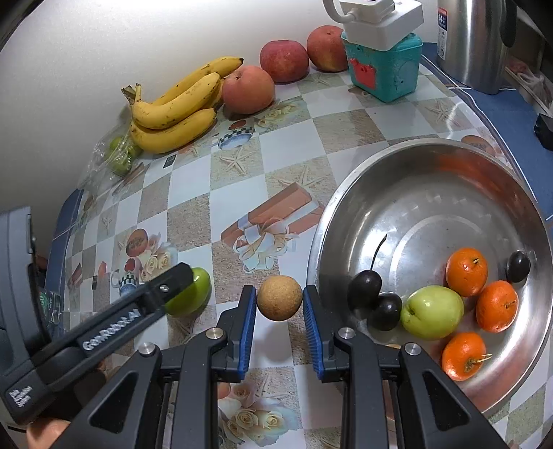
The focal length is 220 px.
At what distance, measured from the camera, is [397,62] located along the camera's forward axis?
0.165 m

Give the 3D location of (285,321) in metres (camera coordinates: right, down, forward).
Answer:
(0.007, 0.079, 0.168)

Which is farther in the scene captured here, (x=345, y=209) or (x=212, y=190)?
(x=212, y=190)

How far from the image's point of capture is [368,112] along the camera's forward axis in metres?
0.223

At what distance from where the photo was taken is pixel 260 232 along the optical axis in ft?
0.675

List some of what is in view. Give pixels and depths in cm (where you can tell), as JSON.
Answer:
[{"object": "teal box", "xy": [385, 68], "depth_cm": 17.7}, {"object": "steel kettle", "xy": [470, 35]}, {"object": "green fruit", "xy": [194, 293], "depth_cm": 17.5}, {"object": "white power strip", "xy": [379, 16]}, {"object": "pale green apple", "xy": [432, 311], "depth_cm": 10.4}, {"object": "round brown fruit", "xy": [280, 297], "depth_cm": 11.4}]

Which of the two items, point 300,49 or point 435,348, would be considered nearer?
point 435,348

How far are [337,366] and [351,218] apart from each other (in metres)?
0.120

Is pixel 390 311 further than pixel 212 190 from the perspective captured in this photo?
No

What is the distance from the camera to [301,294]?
12.2 centimetres

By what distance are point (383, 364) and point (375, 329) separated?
90mm

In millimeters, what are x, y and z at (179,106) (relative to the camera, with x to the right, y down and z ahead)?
(-136, -168, 262)

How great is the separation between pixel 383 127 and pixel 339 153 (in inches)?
2.55

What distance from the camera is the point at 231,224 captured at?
219 mm

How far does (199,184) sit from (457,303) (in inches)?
10.94

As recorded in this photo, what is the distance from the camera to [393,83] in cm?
19.2

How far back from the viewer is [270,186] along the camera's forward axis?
0.728ft

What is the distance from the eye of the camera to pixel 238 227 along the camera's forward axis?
0.704 feet
